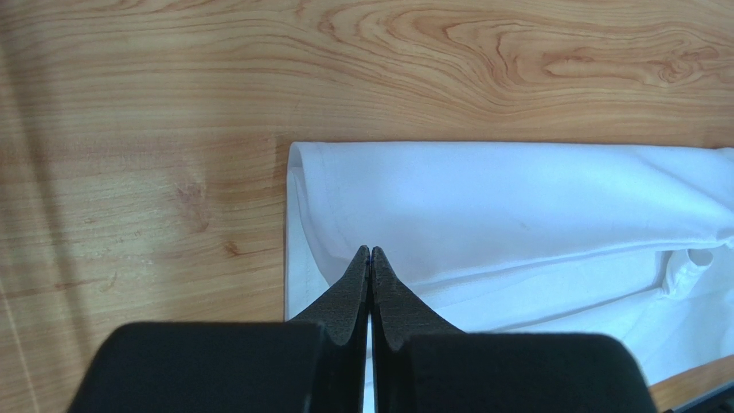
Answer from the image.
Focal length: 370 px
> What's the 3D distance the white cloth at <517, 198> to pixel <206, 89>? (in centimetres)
~19.9 centimetres
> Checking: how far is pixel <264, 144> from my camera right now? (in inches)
~7.6 inches
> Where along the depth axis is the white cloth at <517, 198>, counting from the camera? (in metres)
~0.251 metres
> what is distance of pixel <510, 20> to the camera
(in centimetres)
~23.7 centimetres
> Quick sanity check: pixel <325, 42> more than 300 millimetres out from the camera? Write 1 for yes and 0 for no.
0
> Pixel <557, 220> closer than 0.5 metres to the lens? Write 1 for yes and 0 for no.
1
